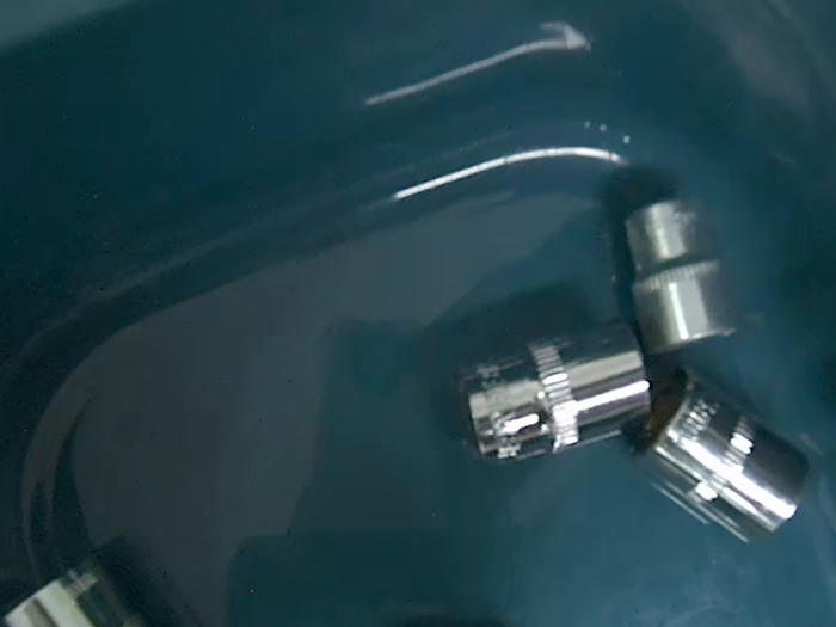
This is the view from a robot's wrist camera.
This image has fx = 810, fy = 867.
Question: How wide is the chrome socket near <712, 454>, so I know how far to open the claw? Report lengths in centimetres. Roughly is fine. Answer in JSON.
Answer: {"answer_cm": 2}

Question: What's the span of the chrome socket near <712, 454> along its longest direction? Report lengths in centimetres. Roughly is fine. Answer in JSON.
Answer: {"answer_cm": 3}

